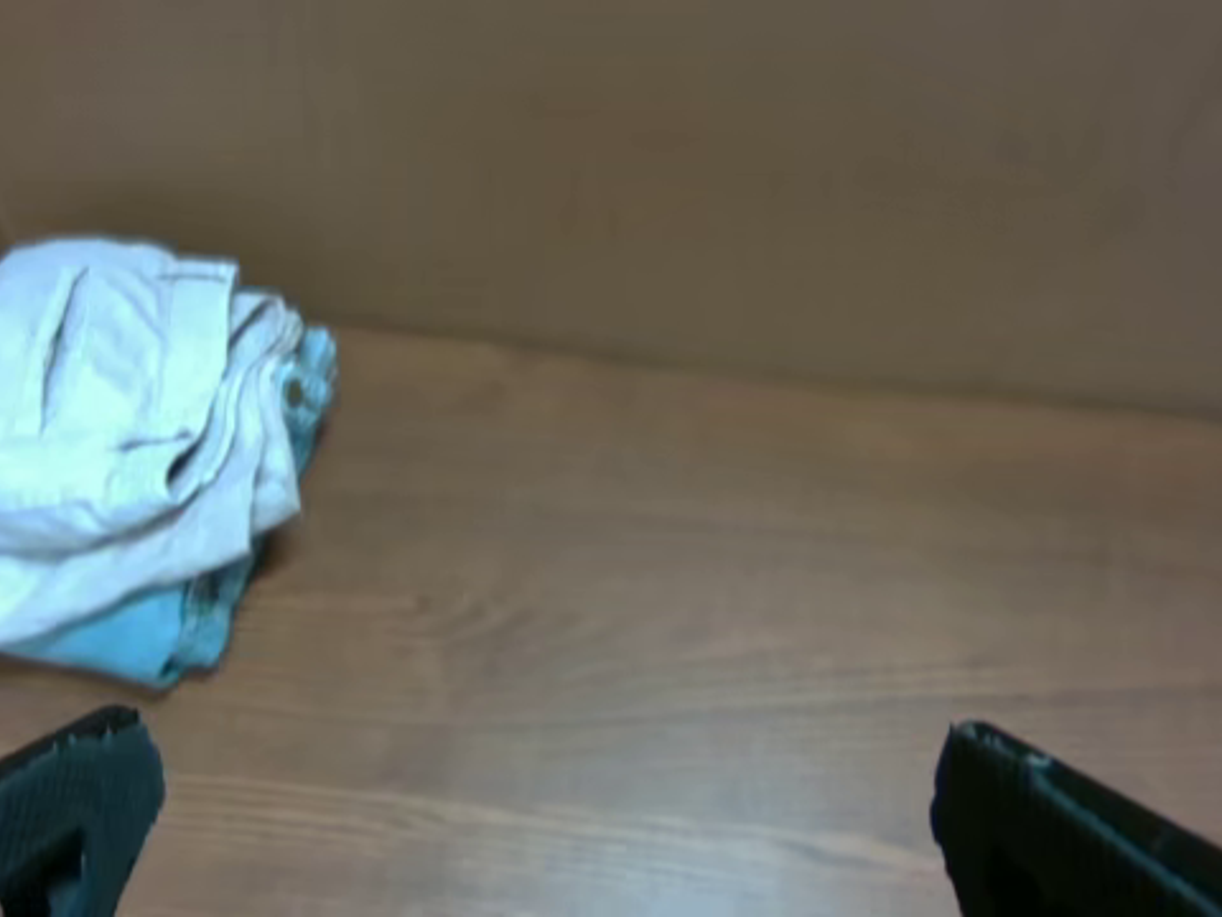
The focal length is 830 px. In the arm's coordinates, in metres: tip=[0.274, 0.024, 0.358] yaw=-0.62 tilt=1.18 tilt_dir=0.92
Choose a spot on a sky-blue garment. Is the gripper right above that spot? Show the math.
Sky-blue garment: at (156, 638)
Spot straight below the gripper: below the image
Gap right in the image ≈ -0.181 m
Gap up in the image ≈ 0.182 m
Image right, in the arm's axes = (cos(yaw), sin(yaw)) = (cos(-0.62), sin(-0.62)) = (0.814, -0.581)
Image up, in the arm's axes = (-sin(yaw), cos(yaw)) = (0.581, 0.814)
Move = gap right × image right + gap up × image up = -0.181 × (0.814, -0.581) + 0.182 × (0.581, 0.814) = (-0.042, 0.253) m
Goal = tip + move = (0.274, 0.024) + (-0.042, 0.253) = (0.232, 0.277) m
Length of the move = √((-0.042)² + 0.253²) = 0.256 m
Lined up (within 0.02 m)? 0.256 ≥ 0.02, so no
